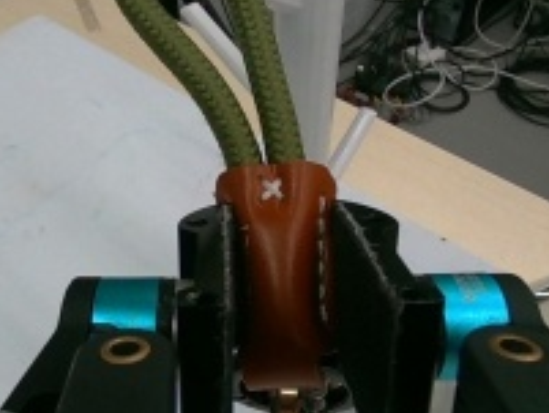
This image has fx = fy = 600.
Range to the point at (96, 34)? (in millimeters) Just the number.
517
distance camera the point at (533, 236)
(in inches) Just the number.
14.6
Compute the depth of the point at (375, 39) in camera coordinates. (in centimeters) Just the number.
150.7
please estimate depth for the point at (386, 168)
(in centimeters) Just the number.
40.6
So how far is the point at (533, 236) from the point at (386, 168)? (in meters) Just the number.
0.099
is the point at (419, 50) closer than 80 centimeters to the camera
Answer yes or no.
No.
